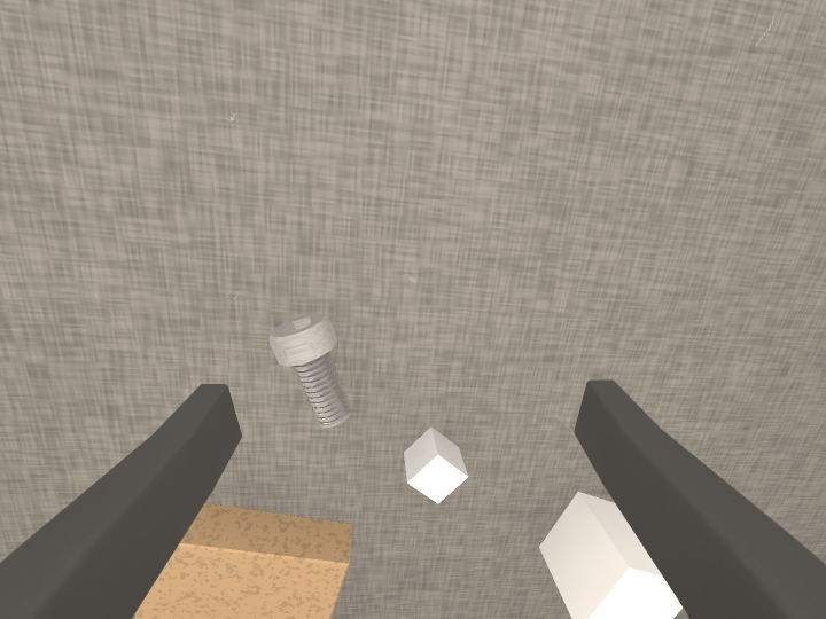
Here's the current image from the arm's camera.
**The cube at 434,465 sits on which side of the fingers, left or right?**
right

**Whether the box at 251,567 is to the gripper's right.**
no

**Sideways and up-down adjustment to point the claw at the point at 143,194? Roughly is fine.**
left 10 centimeters, up 6 centimeters

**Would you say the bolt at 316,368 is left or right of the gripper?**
left

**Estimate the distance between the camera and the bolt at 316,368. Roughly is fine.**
approximately 15 centimeters

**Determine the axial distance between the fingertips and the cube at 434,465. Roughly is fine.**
approximately 3 centimeters

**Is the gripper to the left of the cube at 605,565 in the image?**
yes

